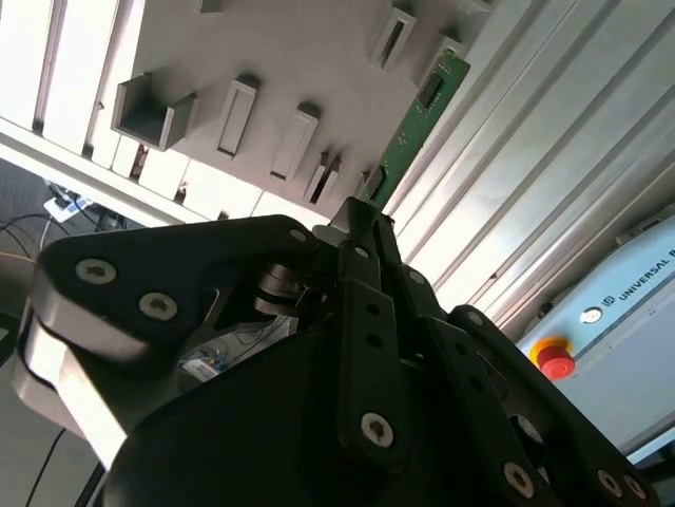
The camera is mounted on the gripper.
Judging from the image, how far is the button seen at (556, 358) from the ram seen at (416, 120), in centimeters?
~28.3 cm
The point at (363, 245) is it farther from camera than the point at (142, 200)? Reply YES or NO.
NO
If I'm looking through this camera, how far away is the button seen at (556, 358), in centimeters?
~35.1 cm
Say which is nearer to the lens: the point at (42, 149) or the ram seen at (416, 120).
the ram seen at (416, 120)
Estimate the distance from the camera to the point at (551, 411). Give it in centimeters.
~9.8 cm
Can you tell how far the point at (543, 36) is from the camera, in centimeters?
~27.9 cm
